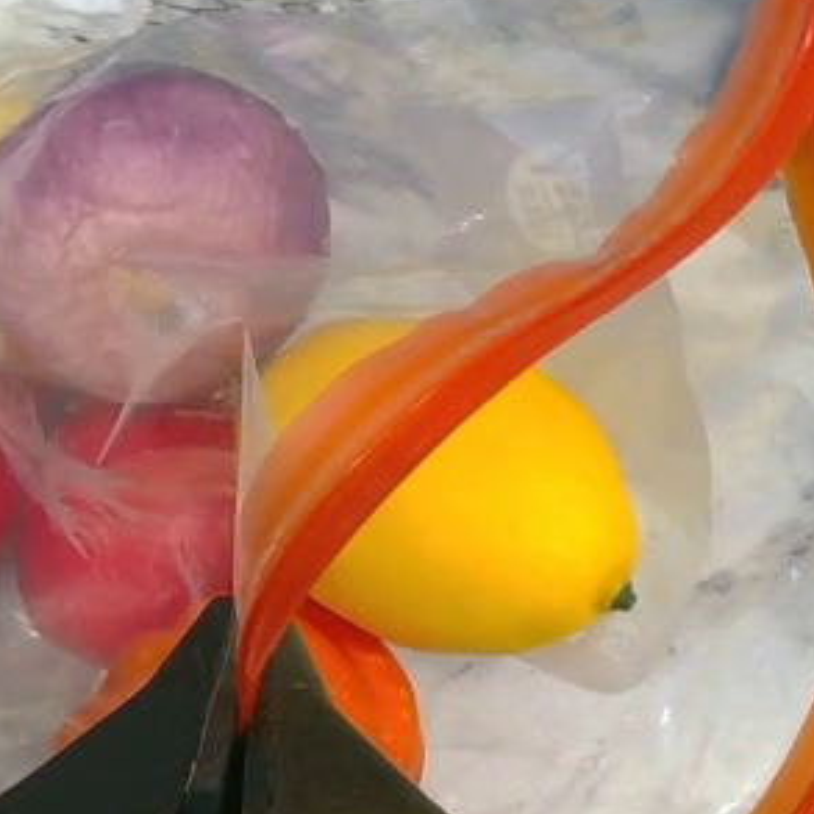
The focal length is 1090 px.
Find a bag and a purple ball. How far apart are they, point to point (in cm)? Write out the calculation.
Bag: pixel (159, 323), depth ≈ 24.4 cm
Purple ball: pixel (154, 212), depth ≈ 23.4 cm
Gap across the image ≈ 2.2 cm
Depth gap = 24.4 - 23.4 = 1.0 cm
Total distance = √(gap across the image² + depth gap²) = √(2.2² + 1.0²) = 2.4 cm
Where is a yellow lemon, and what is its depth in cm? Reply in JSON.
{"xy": [498, 548], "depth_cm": 21.2}
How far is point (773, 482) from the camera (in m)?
0.35
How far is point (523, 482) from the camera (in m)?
0.21
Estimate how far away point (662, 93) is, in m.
0.35
